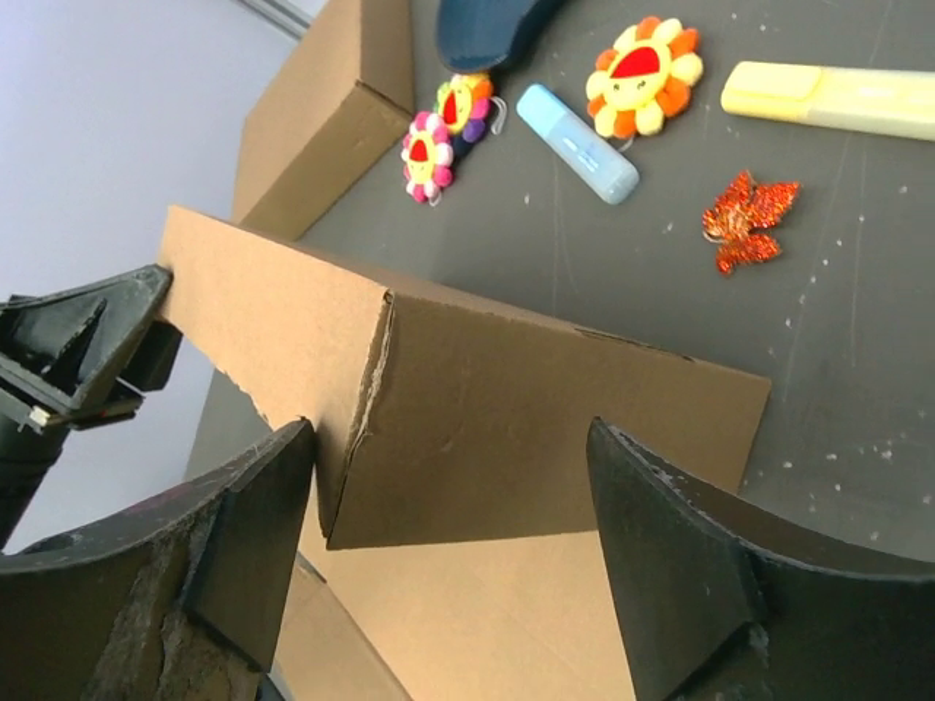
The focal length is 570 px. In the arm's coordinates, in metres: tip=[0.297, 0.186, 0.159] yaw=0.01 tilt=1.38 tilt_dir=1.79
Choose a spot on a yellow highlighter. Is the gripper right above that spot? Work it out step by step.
Yellow highlighter: pixel (891, 102)
Spot straight below the gripper: (453, 433)
Gap right in the picture ≈ 0.104 m
Gap up in the picture ≈ 0.133 m
Picture right, in the arm's axes = (cos(yaw), sin(yaw)) = (cos(0.01), sin(0.01)) = (1.000, 0.010)
Picture up, in the arm's axes = (-sin(yaw), cos(yaw)) = (-0.010, 1.000)
Move = gap right × picture right + gap up × picture up = 0.104 × (1.000, 0.010) + 0.133 × (-0.010, 1.000) = (0.103, 0.134) m
Target = tip + move = (0.297, 0.186) + (0.103, 0.134) = (0.400, 0.320) m
Distance to move = √(0.103² + 0.134²) = 0.169 m
Lined up (within 0.02 m)? 0.169 ≥ 0.02, so no
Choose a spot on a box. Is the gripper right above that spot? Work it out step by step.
Box: pixel (336, 108)
Spot straight below the gripper: (453, 433)
Gap right in the picture ≈ -0.238 m
Gap up in the picture ≈ 0.356 m
Picture right, in the arm's axes = (cos(yaw), sin(yaw)) = (cos(0.01), sin(0.01)) = (1.000, 0.010)
Picture up, in the arm's axes = (-sin(yaw), cos(yaw)) = (-0.010, 1.000)
Move = gap right × picture right + gap up × picture up = -0.238 × (1.000, 0.010) + 0.356 × (-0.010, 1.000) = (-0.242, 0.354) m
Target = tip + move = (0.297, 0.186) + (-0.242, 0.354) = (0.055, 0.540) m
Distance to move = √((-0.242)² + 0.354²) = 0.429 m
Lined up (within 0.02 m)? 0.429 ≥ 0.02, so no
